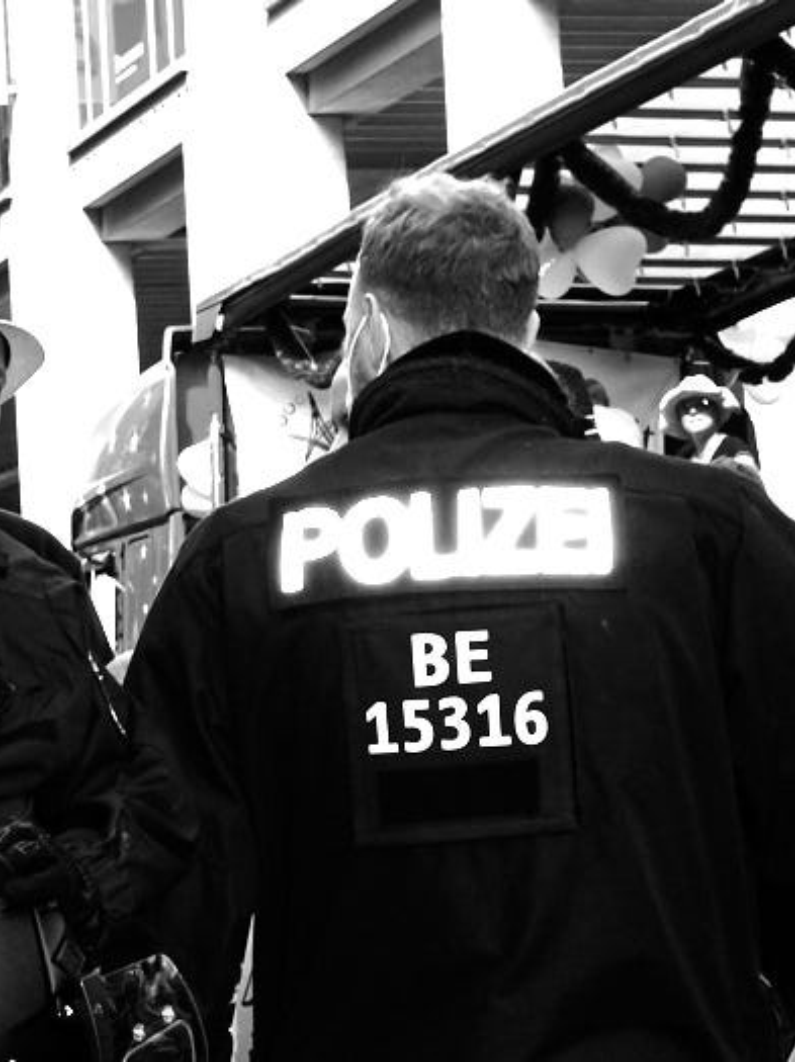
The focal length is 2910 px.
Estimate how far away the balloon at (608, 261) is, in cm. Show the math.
Endpoints: (568, 254), (647, 254)
Real size ≈ 31.5 cm
Size in the image = 647 − 568 = 79 px
Depth = focal length × real size / size in the image = 2910 × 31.5 / 79 = 1160.3 cm
